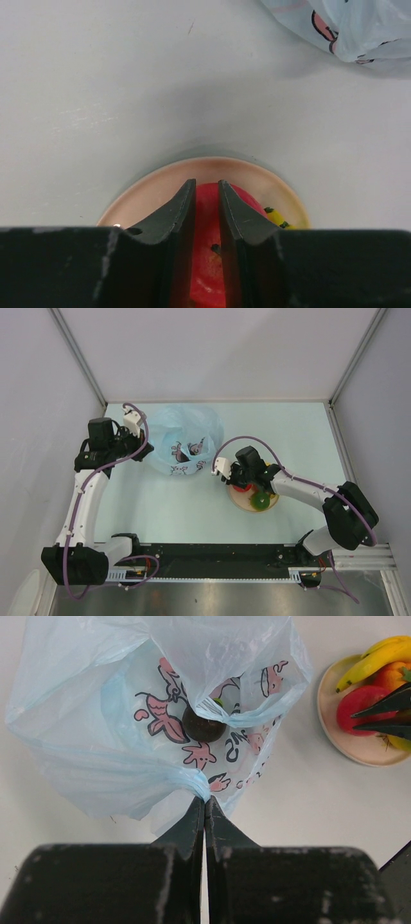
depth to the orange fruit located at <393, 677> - 0.40 m
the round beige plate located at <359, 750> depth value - 0.43 m
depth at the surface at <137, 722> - 0.39 m
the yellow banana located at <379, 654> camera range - 0.39 m
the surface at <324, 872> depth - 0.03 m
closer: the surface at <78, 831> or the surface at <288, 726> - the surface at <78, 831>
